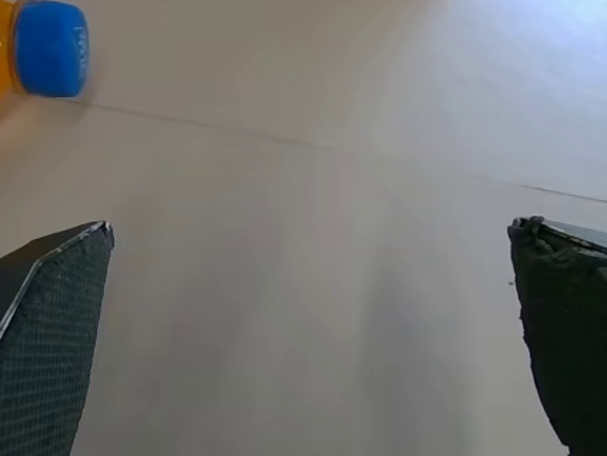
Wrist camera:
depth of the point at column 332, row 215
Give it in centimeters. 17.5 cm.
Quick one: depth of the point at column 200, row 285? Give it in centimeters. 14.9 cm.
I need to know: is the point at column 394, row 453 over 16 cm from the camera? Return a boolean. False
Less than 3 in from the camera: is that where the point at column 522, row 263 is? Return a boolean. False
